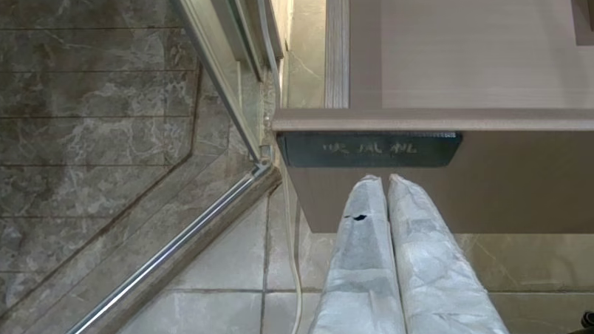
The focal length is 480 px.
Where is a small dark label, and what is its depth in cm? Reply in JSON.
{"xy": [369, 148], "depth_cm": 25.7}
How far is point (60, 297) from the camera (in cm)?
63.2
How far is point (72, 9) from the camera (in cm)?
75.9
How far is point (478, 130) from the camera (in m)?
0.240
